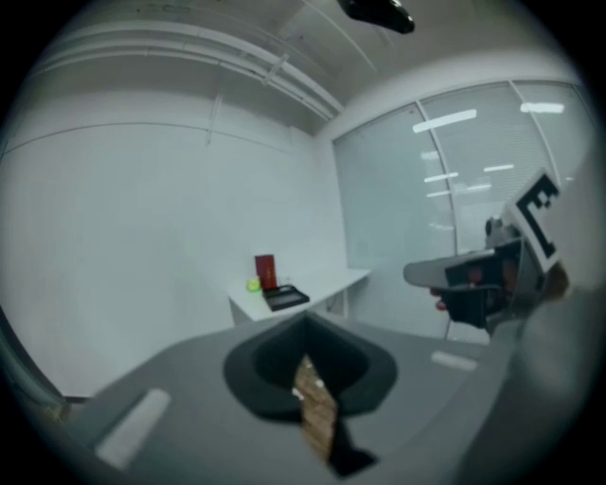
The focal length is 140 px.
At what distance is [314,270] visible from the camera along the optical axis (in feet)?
5.323

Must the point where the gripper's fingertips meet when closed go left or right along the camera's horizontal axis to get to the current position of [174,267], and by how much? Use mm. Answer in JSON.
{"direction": "left", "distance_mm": 868}

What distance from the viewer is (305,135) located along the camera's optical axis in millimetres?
1689

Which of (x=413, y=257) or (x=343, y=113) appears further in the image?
(x=343, y=113)

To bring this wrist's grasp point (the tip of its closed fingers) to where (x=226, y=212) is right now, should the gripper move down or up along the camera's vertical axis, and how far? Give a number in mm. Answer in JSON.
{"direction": "up", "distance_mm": 285}

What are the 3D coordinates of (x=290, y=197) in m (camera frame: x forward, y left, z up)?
(1.451, 0.145, 0.471)

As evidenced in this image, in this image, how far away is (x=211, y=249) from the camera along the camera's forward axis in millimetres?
934

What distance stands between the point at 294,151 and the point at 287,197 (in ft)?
2.121

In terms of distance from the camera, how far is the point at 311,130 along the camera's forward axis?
5.903 feet

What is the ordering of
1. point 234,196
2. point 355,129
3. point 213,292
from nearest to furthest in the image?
point 213,292, point 234,196, point 355,129

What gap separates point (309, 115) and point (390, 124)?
1330 mm

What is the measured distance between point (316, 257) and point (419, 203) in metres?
1.185

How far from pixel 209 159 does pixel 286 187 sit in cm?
76.1

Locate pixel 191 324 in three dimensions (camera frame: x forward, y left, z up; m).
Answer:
(0.777, 0.797, -0.583)

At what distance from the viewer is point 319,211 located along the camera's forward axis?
5.714 ft

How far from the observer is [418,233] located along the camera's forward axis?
3.442 feet

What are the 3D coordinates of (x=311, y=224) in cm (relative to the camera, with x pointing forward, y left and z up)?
(163.1, -8.0, 21.3)

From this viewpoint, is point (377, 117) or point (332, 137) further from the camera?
point (332, 137)

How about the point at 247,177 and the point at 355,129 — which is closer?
the point at 247,177

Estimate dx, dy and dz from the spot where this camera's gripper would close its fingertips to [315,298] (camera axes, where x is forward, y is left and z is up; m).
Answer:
(0.695, -0.061, -0.278)

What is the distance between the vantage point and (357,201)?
145.3cm

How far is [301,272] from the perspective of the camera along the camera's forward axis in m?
1.491

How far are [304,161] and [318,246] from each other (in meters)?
1.071

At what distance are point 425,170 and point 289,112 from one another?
70.37 inches

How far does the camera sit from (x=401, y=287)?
1160mm

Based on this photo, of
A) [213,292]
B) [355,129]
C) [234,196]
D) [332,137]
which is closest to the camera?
[213,292]

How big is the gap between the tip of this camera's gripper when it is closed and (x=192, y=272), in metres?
1.071
